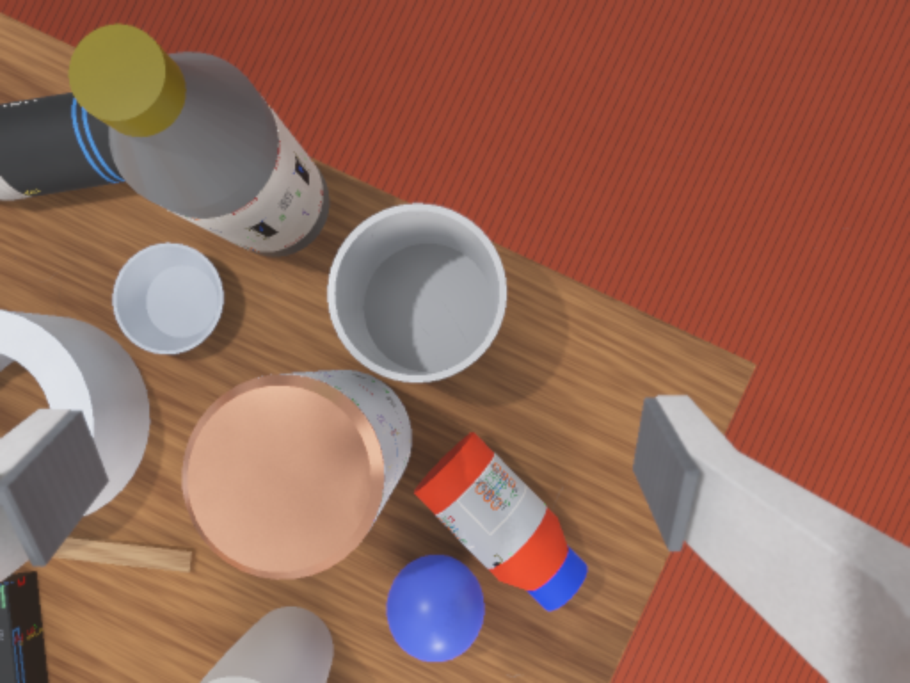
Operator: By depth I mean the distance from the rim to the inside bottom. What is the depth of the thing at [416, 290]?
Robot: About 68 millimetres
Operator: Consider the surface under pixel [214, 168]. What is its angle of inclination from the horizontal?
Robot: About 59°
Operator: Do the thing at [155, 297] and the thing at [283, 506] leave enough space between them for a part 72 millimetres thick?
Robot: No
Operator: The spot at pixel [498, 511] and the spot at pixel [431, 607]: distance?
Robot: About 53 millimetres
